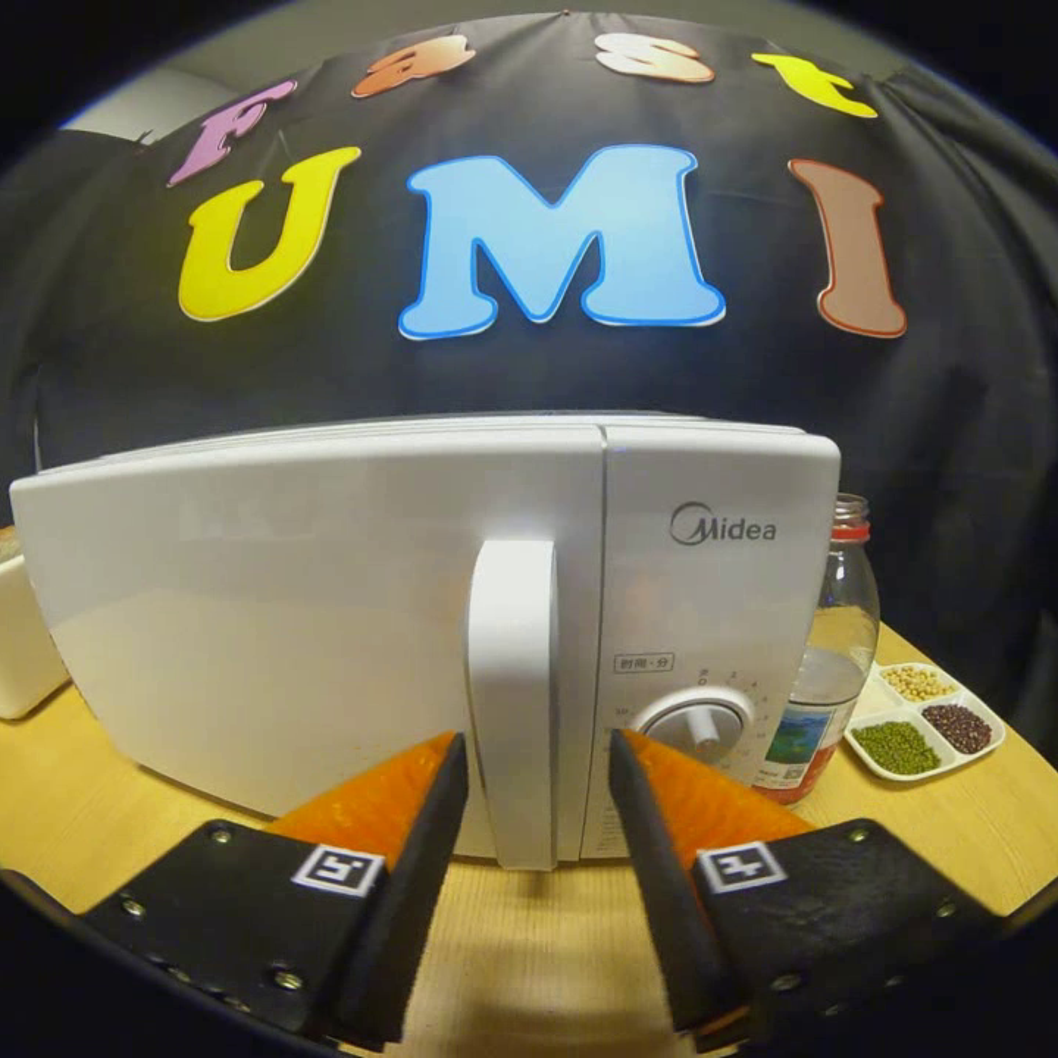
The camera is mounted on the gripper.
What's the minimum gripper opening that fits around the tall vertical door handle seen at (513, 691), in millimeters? About 20 mm, judging by the image.
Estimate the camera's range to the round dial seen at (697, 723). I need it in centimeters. I'd say 14.0 cm.
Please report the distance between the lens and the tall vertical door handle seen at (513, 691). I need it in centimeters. It's 10.8 cm away.
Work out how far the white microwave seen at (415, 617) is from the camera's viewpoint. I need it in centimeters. Somewhere near 13.0 cm.
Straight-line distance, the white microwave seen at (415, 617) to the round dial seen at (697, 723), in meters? It comes to 0.096 m.
